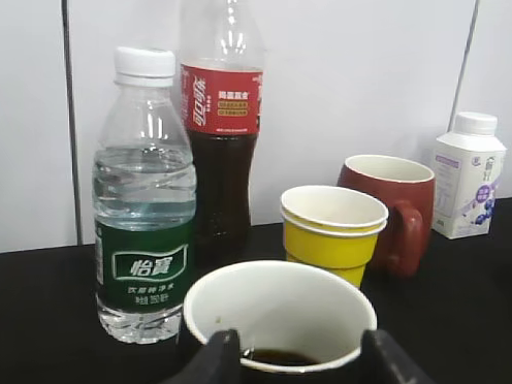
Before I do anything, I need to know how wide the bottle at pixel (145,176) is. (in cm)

5.6 centimeters

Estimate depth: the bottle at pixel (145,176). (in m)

0.279 meters

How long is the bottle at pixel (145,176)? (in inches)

6.7 inches

